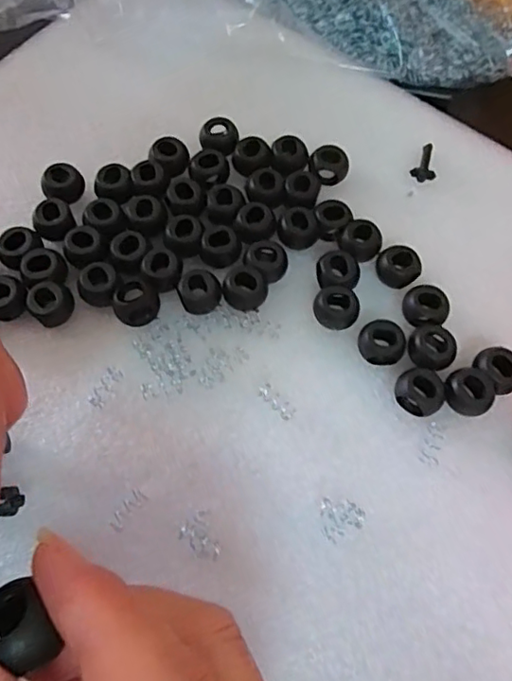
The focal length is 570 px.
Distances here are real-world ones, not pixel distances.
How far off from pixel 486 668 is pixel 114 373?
0.521ft

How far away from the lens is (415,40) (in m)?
0.29

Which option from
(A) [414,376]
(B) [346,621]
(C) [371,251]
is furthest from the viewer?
(C) [371,251]

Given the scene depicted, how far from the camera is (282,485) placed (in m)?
0.21

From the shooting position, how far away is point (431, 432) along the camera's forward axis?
216 millimetres

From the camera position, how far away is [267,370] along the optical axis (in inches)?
8.75

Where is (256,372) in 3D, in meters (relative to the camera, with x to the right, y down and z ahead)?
(0.000, 0.012, 0.221)

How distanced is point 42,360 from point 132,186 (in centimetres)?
8.1

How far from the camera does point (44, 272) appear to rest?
8.55 inches

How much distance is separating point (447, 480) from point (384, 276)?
0.08m

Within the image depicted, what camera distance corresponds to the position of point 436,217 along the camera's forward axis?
10.02 inches

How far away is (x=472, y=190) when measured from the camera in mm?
260

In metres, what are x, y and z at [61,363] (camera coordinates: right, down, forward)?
(-0.075, 0.008, 0.219)

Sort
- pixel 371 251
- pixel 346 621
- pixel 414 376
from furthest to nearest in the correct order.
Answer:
pixel 371 251 > pixel 414 376 > pixel 346 621

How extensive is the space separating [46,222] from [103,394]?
0.07m

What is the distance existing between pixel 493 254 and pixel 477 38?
12.5 cm

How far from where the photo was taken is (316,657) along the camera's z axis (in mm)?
190

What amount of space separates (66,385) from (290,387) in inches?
3.34

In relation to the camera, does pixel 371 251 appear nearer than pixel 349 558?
No

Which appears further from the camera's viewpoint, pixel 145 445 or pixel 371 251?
pixel 371 251

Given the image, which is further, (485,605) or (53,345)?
(53,345)

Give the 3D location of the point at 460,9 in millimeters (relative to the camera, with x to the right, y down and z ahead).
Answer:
(106, -172, 286)

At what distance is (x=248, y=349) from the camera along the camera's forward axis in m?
0.22
